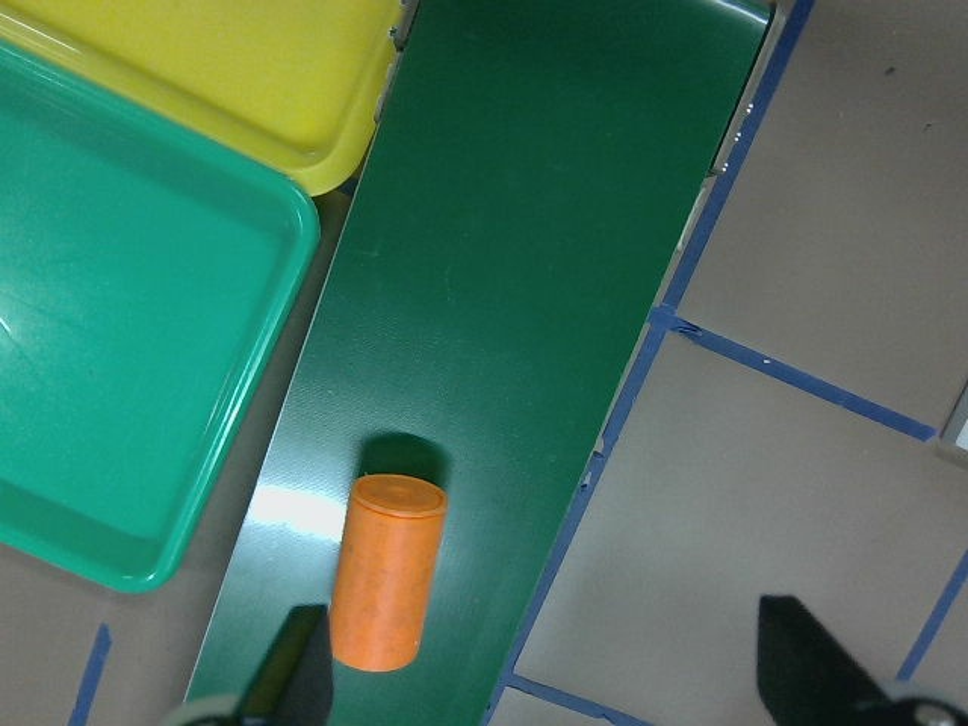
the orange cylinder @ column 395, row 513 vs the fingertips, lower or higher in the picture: higher
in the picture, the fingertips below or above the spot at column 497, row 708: above
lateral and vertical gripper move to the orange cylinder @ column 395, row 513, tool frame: 5.4 cm to the left and 2.8 cm down
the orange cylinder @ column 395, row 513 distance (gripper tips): 16.9 cm
